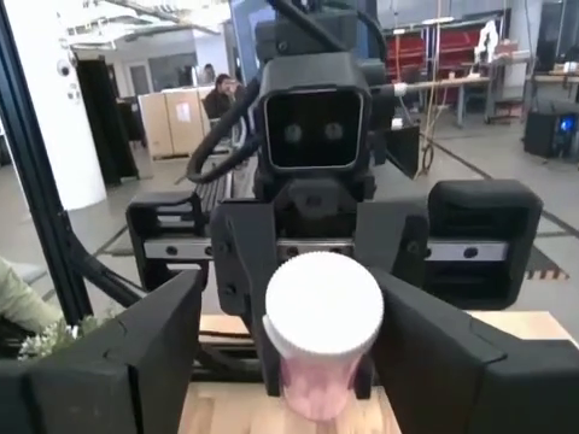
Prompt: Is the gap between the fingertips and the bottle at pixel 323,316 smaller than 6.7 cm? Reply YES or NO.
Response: YES

